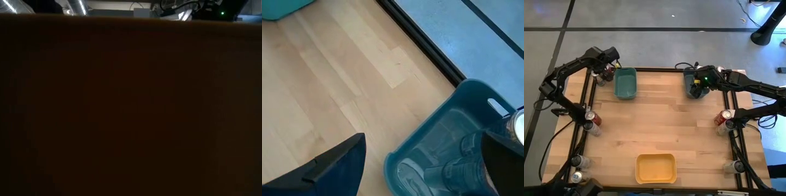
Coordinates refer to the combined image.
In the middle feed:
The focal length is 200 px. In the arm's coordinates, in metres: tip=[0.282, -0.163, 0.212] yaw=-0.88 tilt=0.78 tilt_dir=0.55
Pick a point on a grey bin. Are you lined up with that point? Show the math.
Grey bin: at (444, 160)
Spot straight below the gripper: (395, 178)
Error right in the picture ≈ 0.080 m
Error up in the picture ≈ 0.029 m
Picture right, in the arm's axes = (cos(yaw), sin(yaw)) = (cos(-0.88), sin(-0.88)) = (0.637, -0.771)
Picture up, in the arm's axes = (-sin(yaw), cos(yaw)) = (0.771, 0.637)
Move = error right · picture right + error up · picture up = 0.080 · (0.637, -0.771) + 0.029 · (0.771, 0.637) = (0.073, -0.043) m
New position = tip + move = (0.282, -0.163) + (0.073, -0.043) = (0.355, -0.206) m
Length of the move = √(0.073² + (-0.043)²) = 0.085 m
Lined up (within 0.02 m)? 0.085 ≥ 0.02, so no
